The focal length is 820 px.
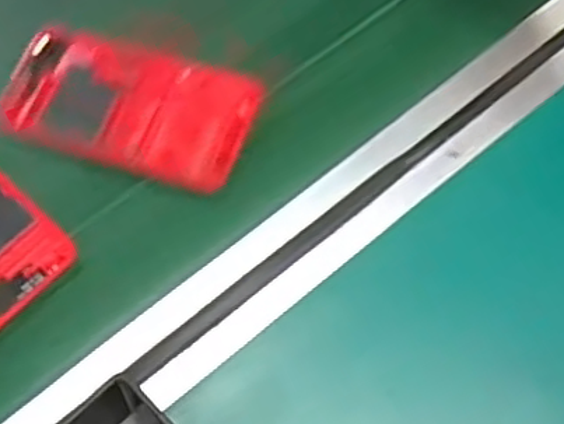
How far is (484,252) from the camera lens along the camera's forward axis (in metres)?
0.390

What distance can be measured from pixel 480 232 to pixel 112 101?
188 millimetres

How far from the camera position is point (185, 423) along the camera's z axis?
338mm

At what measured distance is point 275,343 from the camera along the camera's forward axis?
1.190ft

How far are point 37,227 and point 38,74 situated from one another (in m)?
0.086

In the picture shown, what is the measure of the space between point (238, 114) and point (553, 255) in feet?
0.535

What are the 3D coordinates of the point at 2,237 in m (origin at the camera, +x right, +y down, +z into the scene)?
(-0.127, 0.011, 0.366)

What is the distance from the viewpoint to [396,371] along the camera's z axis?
36.4cm

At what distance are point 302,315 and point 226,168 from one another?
76 mm

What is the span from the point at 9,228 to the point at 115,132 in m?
0.068

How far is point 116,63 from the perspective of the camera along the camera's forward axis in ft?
1.354

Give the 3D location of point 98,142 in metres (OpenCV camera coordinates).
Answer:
(-0.087, -0.033, 0.387)

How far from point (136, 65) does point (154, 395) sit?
170 millimetres

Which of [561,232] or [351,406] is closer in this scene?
[351,406]

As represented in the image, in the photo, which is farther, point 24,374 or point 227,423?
point 24,374

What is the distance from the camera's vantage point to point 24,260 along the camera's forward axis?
14.28 inches

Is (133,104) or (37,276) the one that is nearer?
(37,276)

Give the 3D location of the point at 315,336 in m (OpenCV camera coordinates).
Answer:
(0.015, 0.056, 0.366)

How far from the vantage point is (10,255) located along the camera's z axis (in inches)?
14.27

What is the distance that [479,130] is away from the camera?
40.2 centimetres

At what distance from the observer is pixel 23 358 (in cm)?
37.2
